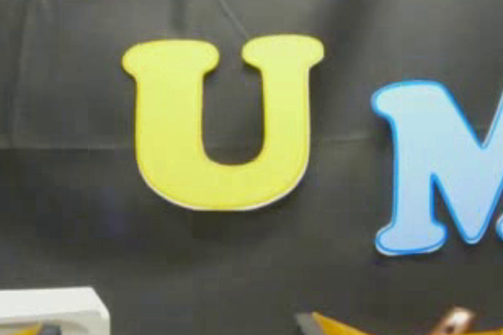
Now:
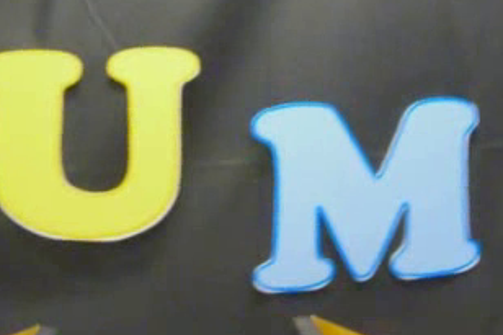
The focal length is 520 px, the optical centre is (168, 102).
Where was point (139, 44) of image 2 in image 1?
[270, 33]
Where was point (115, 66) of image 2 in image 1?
[249, 52]
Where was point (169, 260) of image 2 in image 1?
[299, 227]
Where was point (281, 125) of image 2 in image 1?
[397, 102]
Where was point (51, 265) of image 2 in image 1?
[188, 234]
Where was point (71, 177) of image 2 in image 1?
[210, 153]
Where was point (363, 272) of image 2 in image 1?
[472, 235]
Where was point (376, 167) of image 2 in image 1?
[481, 139]
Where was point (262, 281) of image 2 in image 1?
[383, 245]
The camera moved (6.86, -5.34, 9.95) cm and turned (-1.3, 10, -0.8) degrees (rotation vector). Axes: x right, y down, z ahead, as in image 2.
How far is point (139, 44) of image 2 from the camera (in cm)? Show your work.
In image 1: (270, 33)
Lens distortion: too large to triangulate
Estimated depth ≈ 81.9 cm
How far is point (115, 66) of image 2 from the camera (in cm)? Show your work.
In image 1: (249, 52)
Lens distortion: too large to triangulate
Estimated depth ≈ 80.9 cm
